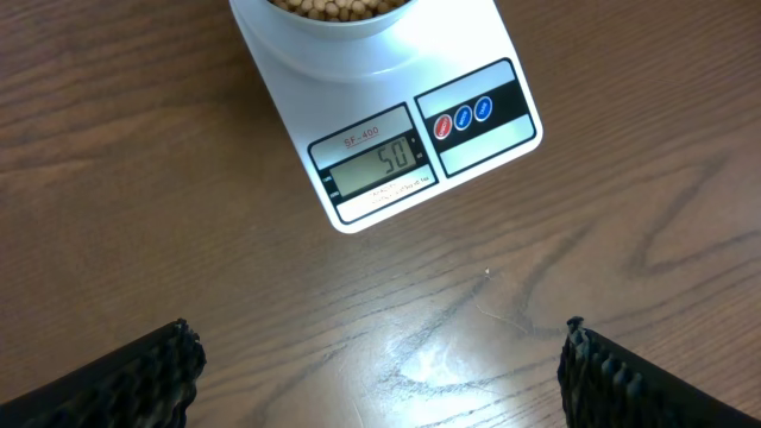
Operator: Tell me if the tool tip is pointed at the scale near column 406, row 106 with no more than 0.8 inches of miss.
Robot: no
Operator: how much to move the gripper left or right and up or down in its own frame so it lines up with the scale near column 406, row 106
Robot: right: 0.5 inches / up: 1.1 inches
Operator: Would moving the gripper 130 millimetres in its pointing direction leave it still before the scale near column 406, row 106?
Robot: yes
